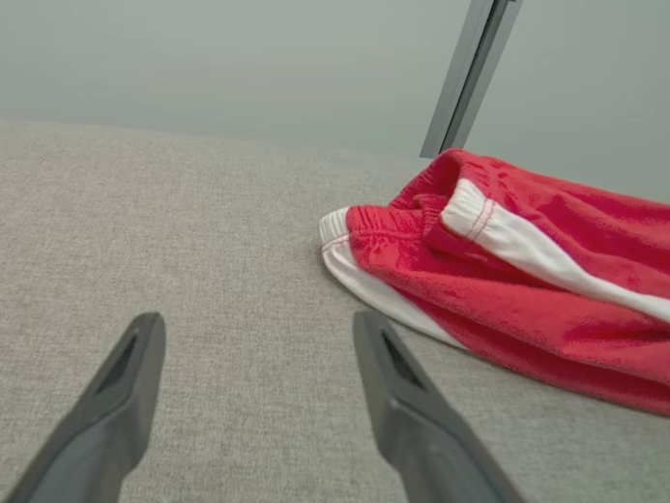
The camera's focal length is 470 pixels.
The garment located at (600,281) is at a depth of 21 cm.
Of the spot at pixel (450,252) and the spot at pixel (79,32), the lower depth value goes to the spot at pixel (450,252).
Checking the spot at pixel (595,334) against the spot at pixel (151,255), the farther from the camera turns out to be the spot at pixel (151,255).
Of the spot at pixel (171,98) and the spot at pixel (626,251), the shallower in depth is the spot at pixel (626,251).
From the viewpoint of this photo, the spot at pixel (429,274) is 22 cm away.
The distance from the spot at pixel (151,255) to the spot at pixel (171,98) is 47 cm.
